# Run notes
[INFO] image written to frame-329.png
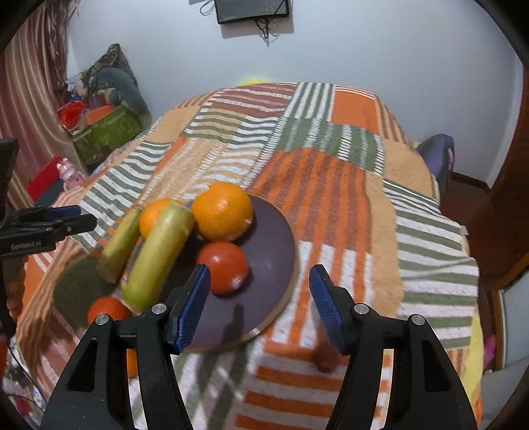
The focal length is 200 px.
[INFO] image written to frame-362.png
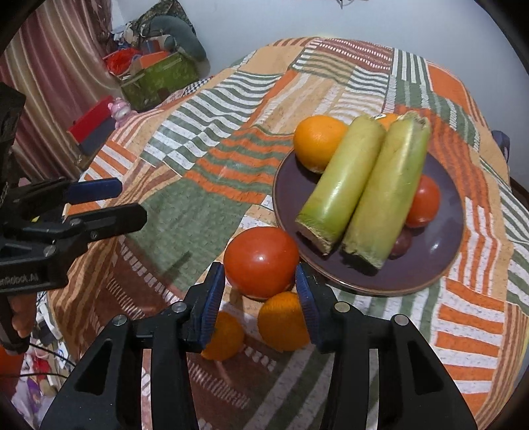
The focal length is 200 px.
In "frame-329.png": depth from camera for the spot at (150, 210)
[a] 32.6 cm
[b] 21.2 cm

[b] 21.2 cm

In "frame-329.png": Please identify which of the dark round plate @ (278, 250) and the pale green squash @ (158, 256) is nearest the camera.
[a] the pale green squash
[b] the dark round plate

[a] the pale green squash

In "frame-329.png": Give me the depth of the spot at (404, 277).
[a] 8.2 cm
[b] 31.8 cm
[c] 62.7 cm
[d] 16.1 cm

[d] 16.1 cm

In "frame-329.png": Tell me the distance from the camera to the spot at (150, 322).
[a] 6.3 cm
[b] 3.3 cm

[a] 6.3 cm

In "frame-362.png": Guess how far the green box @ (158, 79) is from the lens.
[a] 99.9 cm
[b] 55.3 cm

[a] 99.9 cm

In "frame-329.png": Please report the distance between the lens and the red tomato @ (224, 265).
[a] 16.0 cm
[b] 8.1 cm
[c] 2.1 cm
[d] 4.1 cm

[a] 16.0 cm

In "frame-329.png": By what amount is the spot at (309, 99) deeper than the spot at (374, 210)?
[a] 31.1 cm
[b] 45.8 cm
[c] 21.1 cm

[c] 21.1 cm

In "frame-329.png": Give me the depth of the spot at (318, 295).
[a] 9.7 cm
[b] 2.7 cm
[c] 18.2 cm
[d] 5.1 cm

[a] 9.7 cm

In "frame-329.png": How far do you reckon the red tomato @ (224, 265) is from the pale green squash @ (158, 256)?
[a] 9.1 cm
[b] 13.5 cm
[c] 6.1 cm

[c] 6.1 cm

